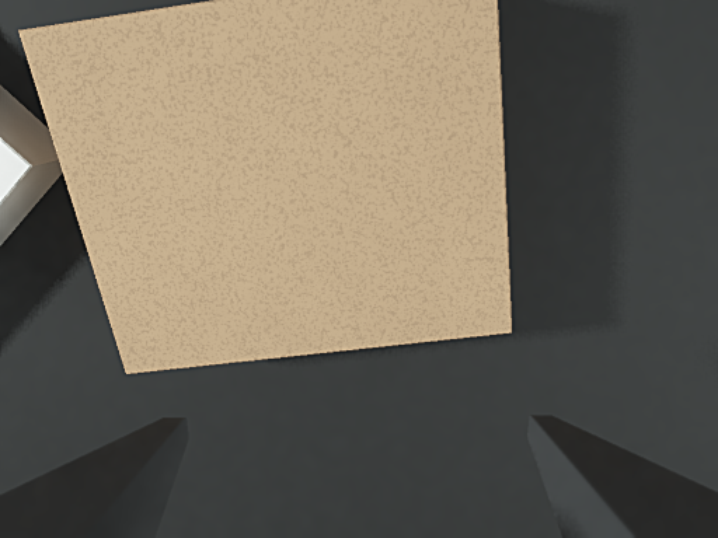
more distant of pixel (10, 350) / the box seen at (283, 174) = pixel (10, 350)
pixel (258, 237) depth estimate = 0.24m
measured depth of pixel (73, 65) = 0.22m
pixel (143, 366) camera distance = 0.26m
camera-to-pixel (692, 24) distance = 0.26m
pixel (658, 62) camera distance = 0.27m
